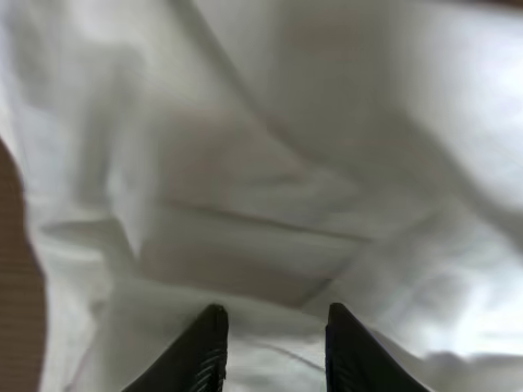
the white cloth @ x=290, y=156 offset from the fingertips along pointing direction: 4.2 centimeters
the white cloth lateral position vs fingertips: 0.8 centimeters to the right
